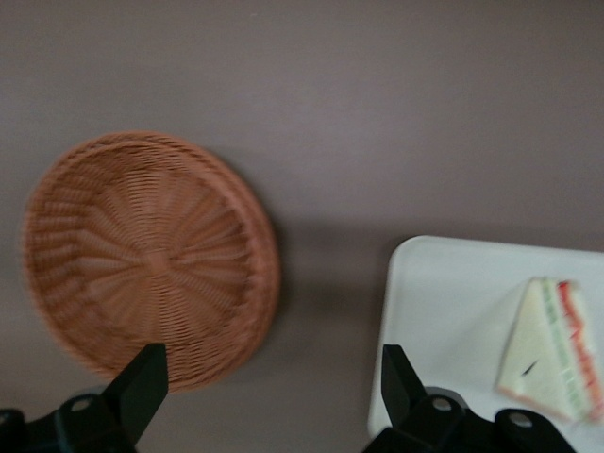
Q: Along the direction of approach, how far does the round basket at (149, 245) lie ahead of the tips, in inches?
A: 10.9 inches more.
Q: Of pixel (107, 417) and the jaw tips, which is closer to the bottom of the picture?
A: Pixel (107, 417) is nearer the bottom of the picture than the jaw tips.
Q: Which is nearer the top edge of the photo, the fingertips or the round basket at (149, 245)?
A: The round basket at (149, 245) is nearer the top of the photo than the fingertips.
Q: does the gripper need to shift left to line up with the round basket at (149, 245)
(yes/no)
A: Yes.
